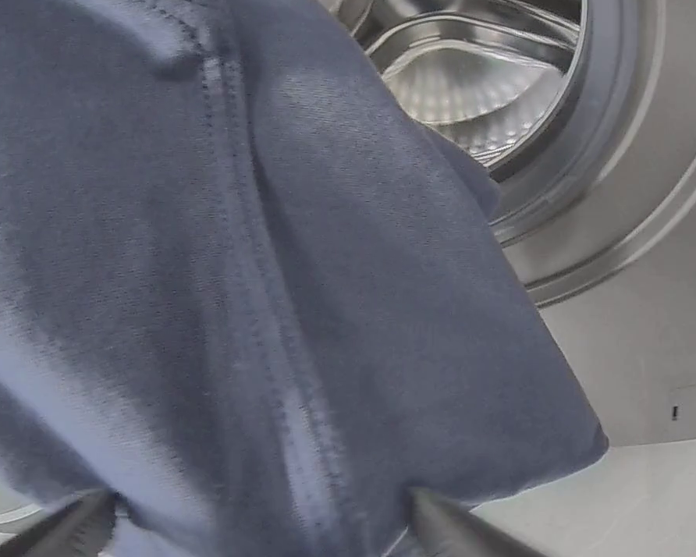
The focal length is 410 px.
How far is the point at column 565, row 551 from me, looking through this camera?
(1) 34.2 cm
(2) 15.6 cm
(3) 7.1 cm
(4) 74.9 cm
1
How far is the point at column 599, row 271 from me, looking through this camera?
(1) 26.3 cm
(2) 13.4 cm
1
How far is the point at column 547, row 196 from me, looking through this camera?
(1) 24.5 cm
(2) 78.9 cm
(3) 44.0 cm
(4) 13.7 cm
1
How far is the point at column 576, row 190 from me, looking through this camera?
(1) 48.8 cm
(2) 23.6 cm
2
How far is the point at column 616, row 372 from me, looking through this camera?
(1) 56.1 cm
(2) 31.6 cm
2
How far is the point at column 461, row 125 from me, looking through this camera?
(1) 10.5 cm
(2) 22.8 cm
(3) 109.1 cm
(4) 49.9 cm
4
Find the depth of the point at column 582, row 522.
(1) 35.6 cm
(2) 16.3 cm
1
